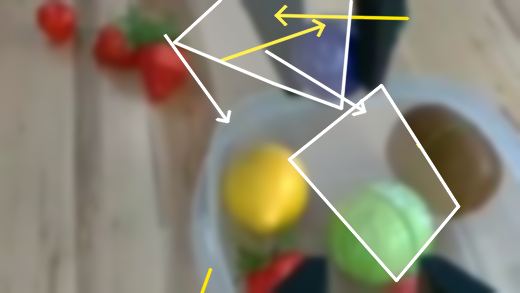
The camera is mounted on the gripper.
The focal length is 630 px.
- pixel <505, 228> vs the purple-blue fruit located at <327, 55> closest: the purple-blue fruit located at <327, 55>
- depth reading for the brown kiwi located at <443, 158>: 31 centimeters
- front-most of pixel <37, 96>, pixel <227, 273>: pixel <227, 273>
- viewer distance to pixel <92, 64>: 43 centimeters
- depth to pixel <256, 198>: 31 centimeters
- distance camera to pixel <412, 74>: 43 centimeters
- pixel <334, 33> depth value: 27 centimeters
